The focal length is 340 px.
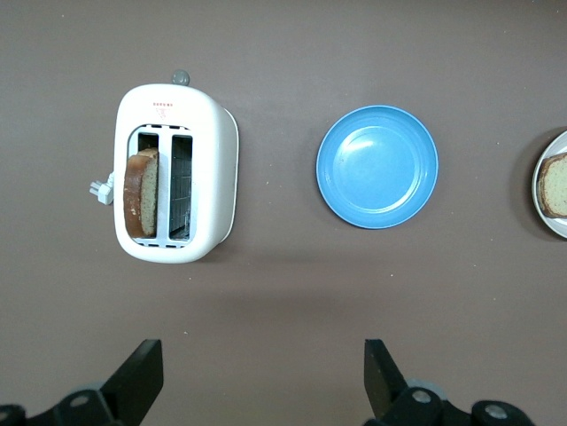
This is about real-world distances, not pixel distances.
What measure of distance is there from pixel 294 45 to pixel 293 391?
600mm

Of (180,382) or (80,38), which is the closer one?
(80,38)

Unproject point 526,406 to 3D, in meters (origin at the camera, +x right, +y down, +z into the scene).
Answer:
(0.446, 0.352, 0.632)

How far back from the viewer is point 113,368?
2.023 feet

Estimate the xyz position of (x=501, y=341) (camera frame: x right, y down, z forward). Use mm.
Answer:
(391, 225, 616)

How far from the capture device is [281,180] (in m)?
0.578

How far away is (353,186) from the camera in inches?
22.46

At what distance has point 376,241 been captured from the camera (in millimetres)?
592

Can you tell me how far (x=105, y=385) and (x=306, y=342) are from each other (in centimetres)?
53.4

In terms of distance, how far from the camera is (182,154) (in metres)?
0.456

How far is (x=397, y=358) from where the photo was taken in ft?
2.028

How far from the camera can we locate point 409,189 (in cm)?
57.0

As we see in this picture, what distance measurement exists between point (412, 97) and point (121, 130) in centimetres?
44.4

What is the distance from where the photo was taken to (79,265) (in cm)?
59.3

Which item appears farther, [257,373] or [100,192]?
[257,373]

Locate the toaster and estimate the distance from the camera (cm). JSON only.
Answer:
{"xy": [207, 177], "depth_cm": 41.6}

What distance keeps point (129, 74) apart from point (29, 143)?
20.4 cm
